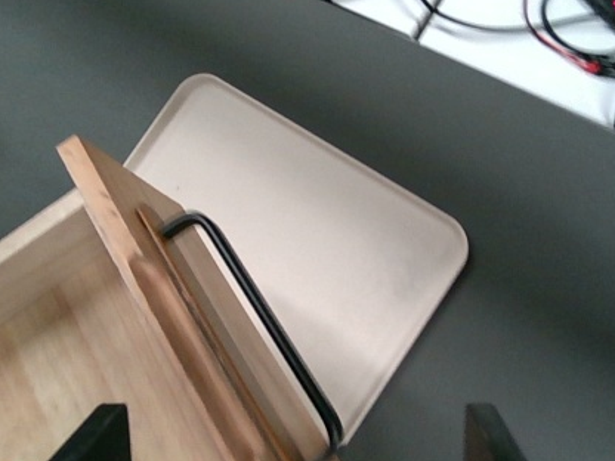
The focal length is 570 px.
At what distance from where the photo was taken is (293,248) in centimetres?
60.9

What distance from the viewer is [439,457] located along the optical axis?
534 mm

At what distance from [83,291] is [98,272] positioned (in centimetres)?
1.5

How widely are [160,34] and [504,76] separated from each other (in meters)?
0.417

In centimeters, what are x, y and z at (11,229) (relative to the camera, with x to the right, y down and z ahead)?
(-35.7, -0.1, 69.6)

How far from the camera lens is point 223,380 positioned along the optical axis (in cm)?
21.3

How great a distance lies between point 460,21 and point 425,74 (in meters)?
0.081

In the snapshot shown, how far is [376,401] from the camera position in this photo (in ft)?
1.829

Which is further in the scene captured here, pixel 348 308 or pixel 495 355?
pixel 348 308

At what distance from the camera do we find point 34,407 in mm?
337

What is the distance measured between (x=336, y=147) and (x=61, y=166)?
340 millimetres

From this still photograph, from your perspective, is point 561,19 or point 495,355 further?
point 561,19

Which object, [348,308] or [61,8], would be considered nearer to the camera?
[348,308]

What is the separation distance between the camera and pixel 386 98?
624 millimetres

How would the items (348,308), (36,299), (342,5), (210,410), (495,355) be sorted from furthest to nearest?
(342,5)
(348,308)
(495,355)
(36,299)
(210,410)

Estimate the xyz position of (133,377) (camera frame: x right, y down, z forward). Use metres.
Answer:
(-0.096, 0.082, 0.320)

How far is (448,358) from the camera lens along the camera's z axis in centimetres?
55.1

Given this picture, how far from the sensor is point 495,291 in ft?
1.816

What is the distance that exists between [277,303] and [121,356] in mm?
284

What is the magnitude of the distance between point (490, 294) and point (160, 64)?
0.471 meters

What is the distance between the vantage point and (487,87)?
0.600 meters

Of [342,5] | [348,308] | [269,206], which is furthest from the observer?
[342,5]

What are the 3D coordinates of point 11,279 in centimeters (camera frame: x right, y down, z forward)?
(-16.6, 2.8, 32.4)
